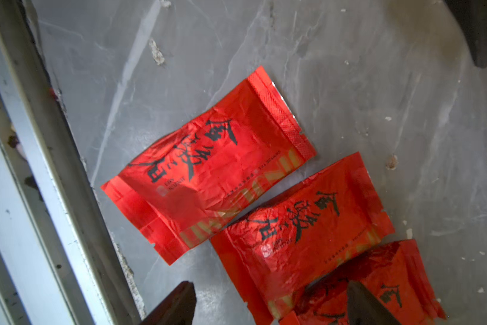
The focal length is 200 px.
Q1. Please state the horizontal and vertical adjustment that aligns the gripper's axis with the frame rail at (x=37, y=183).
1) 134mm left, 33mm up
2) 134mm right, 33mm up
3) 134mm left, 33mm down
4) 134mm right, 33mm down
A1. 1) 134mm left, 33mm up

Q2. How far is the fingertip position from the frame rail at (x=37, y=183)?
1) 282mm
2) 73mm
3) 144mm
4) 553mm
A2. 3) 144mm

